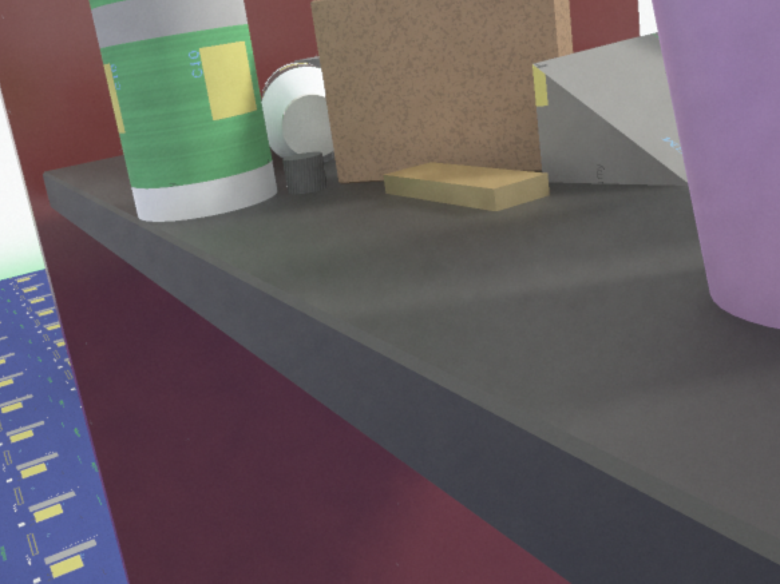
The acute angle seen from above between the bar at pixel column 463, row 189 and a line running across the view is 57 degrees.
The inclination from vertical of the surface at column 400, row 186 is 0 degrees.
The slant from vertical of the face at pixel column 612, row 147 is 0 degrees.
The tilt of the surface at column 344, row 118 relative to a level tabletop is 90 degrees.
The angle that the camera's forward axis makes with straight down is 72 degrees.
